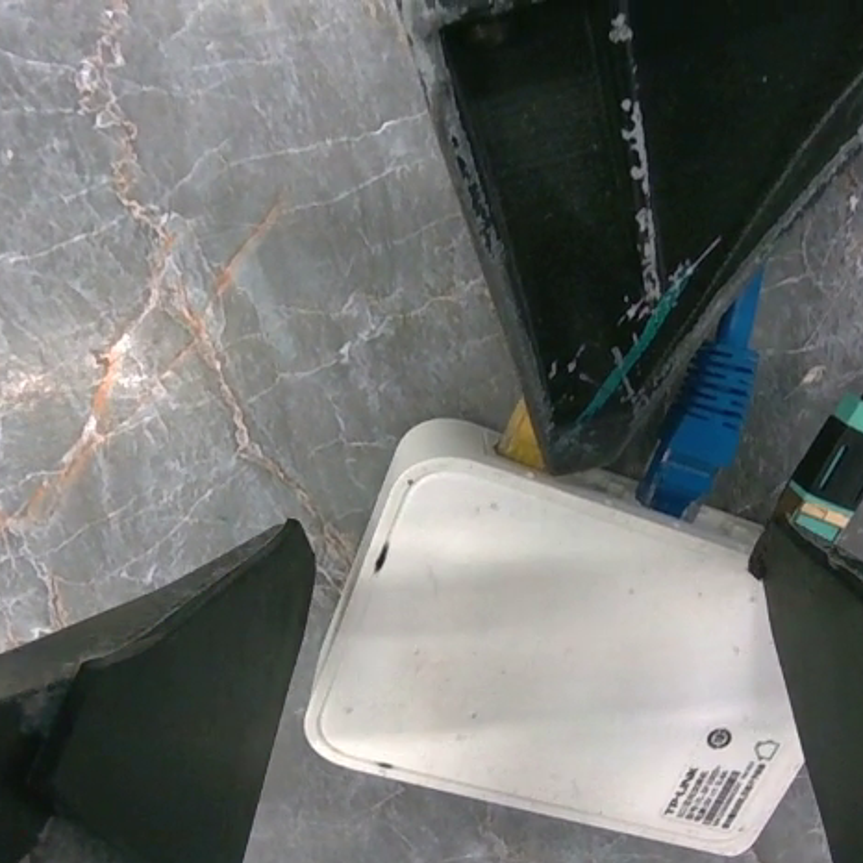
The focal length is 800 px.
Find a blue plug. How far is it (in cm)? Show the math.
Position in the image: (700, 434)
Edge pixels: (670, 513), (760, 290)
Apparent size = sqrt((760 - 670)^2 + (513 - 290)^2) = 240 px
Real size ≈ 4.6 cm
Distance from the camera = focal length * real size / apparent size = 800 * 4.6 / 240 = 15.3 cm
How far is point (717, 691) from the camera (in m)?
0.160
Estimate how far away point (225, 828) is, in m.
0.109
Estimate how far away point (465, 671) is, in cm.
15.3
